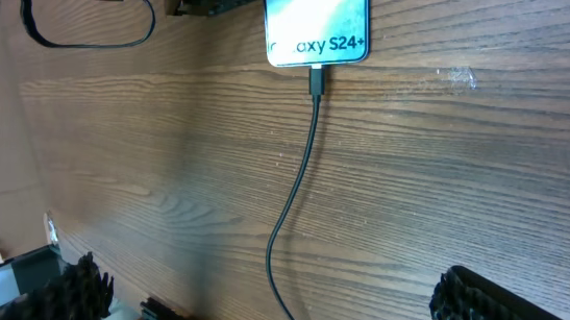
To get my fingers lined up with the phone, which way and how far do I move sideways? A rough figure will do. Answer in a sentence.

To line the gripper up with the phone, it needs to move 3 cm right.

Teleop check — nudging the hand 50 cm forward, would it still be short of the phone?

no

